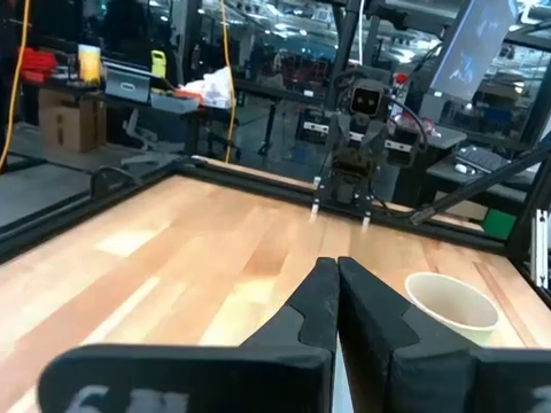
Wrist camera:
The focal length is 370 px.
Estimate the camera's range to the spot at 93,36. 331 centimeters.
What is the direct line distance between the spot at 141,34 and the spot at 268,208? 319 centimeters.
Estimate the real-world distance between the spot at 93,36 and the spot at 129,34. 30 centimeters.
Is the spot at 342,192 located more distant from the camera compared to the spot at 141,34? Nope.
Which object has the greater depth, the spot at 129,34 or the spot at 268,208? The spot at 129,34.
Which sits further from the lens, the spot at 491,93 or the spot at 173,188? The spot at 491,93.
